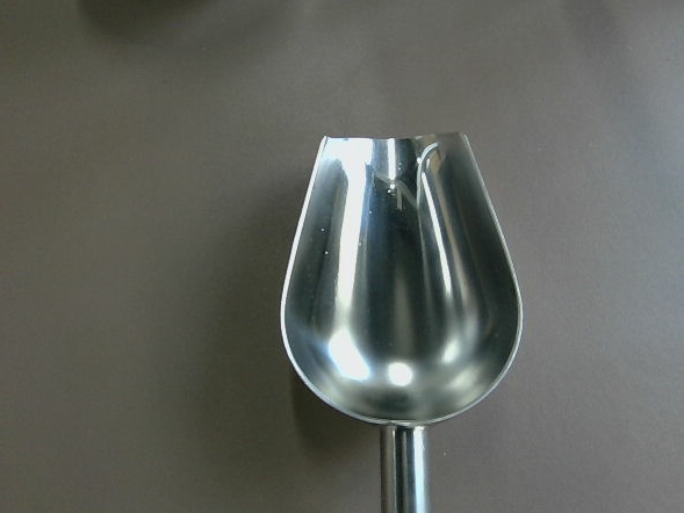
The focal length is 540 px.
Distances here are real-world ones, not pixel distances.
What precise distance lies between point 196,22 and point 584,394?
287mm

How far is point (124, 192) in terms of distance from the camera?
0.281 metres

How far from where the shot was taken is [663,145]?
0.282 meters

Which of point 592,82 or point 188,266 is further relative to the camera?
point 592,82

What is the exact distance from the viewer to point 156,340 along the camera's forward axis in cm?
25.7

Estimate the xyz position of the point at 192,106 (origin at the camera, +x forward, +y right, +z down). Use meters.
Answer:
(0.296, -0.082, -0.082)

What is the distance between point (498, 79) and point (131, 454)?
266mm

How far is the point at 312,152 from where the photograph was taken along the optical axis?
286 millimetres

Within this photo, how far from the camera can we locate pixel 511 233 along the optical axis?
10.58 inches

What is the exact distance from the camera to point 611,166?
279 mm

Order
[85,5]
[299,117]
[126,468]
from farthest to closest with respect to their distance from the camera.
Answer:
[85,5]
[299,117]
[126,468]

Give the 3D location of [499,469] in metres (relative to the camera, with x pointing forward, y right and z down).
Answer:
(0.235, 0.070, 0.094)

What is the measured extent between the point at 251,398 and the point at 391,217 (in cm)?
10.5

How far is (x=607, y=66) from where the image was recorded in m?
0.298

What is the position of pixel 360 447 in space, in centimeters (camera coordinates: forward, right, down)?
(23.9, 0.8, 8.6)

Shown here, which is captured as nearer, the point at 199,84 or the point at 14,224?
the point at 14,224

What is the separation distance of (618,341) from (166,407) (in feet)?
0.698

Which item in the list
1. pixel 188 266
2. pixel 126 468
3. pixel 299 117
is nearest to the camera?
pixel 126 468

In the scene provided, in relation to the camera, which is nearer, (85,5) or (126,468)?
(126,468)

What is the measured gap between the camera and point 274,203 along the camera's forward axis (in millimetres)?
277

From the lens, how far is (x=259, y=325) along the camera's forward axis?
25.8 cm

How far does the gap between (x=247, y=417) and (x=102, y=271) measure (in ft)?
0.338

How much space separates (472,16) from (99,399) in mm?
284
